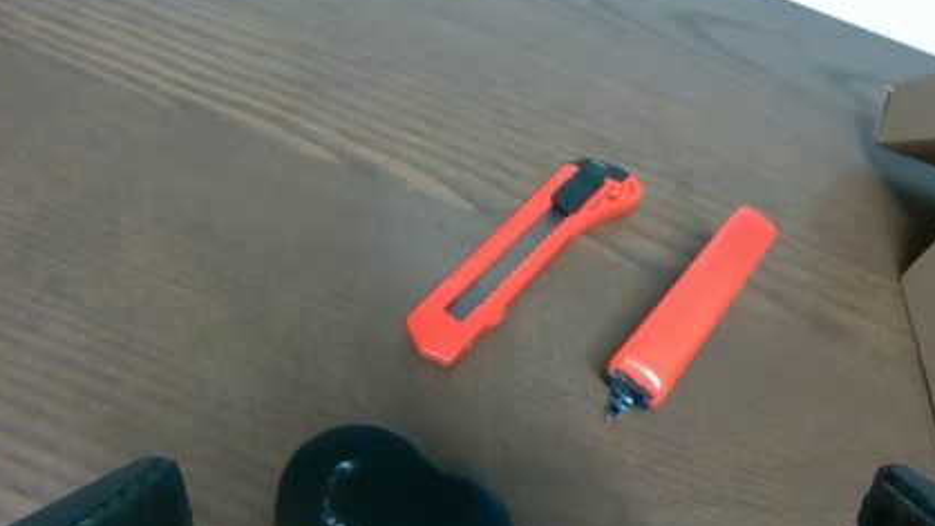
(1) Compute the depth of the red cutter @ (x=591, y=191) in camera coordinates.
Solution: Approximately 0.33 m.
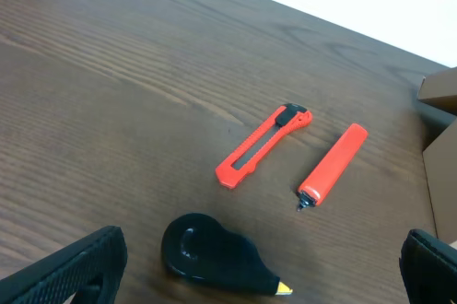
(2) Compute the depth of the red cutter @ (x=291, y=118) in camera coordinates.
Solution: Approximately 0.33 m.
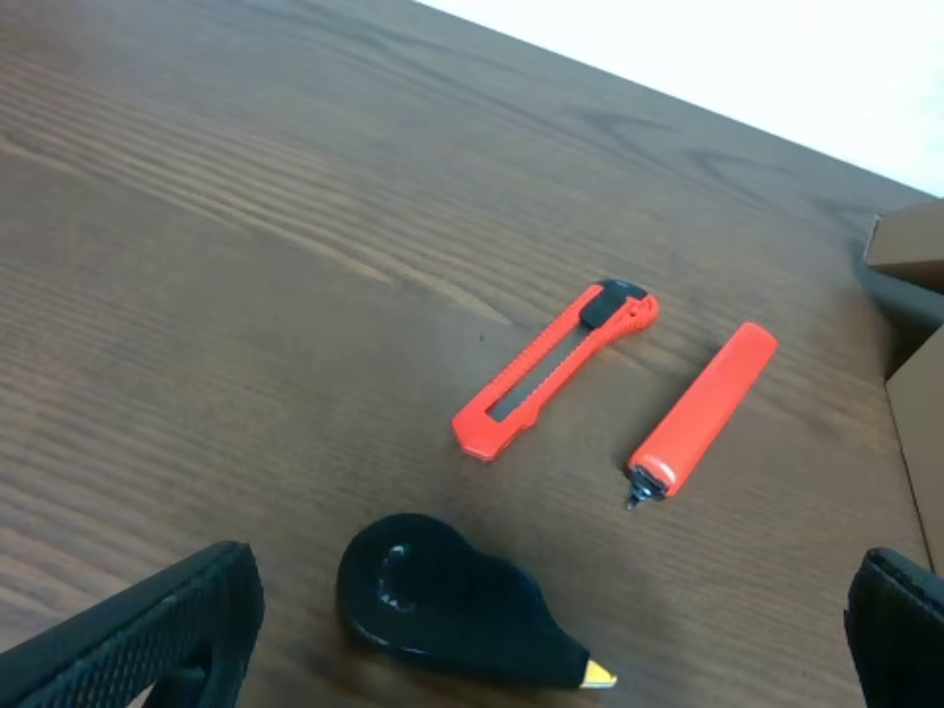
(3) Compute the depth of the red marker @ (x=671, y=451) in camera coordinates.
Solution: Approximately 0.26 m.
